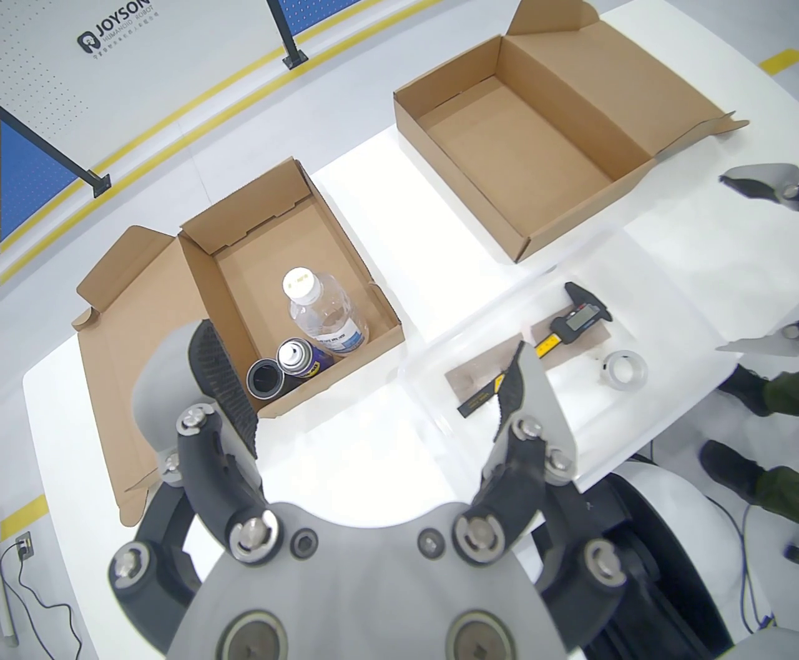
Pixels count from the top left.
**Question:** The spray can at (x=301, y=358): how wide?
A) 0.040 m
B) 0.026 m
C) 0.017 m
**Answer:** A

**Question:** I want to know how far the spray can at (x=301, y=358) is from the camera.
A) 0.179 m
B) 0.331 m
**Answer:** B

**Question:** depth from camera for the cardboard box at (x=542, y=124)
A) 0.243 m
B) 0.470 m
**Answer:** B

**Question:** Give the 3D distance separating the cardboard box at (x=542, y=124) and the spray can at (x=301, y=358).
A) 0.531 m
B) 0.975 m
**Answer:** A

